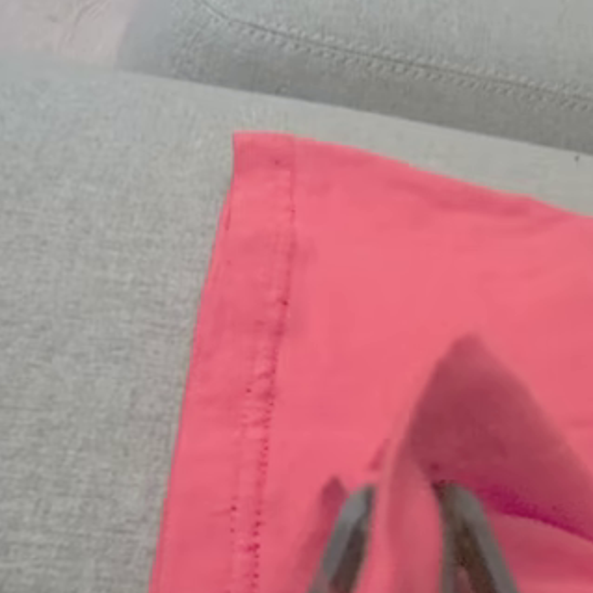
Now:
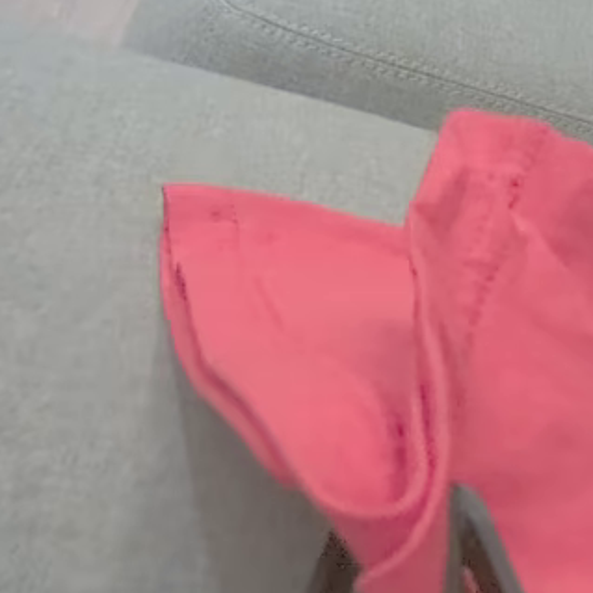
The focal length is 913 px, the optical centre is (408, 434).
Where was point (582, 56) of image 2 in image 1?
[585, 34]
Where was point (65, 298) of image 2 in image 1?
[37, 334]
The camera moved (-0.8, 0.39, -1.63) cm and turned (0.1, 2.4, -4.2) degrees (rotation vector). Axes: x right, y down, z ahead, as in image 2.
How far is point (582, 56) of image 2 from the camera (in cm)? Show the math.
Match in image 1: (585, 34)
Lens distortion: small
With the camera's turn undone = (585, 34) rotated by (-0.1, -2.4, 4.2) degrees = (574, 52)
Disparity in x = 574 - 582 = -8 px, too small to triangulate
Estimated depth ≈ 54.8 cm
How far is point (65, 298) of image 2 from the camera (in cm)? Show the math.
Match in image 1: (37, 334)
Lens distortion: small
With the camera's turn undone = (37, 334) rotated by (-0.1, -2.4, 4.2) degrees = (0, 305)
Disparity in x = 0 - 65 = -65 px
Pixels from centre = 0 - 408 = -408 px
Depth = (focal length × move right - pixels from centre × move ahead) / disparity = (913 × (-0.8) - (-408) × (-1.63)) / (-65) = (-730.4 - 665.04) / (-65) = -1395.44 / (-65) = 21.5 cm
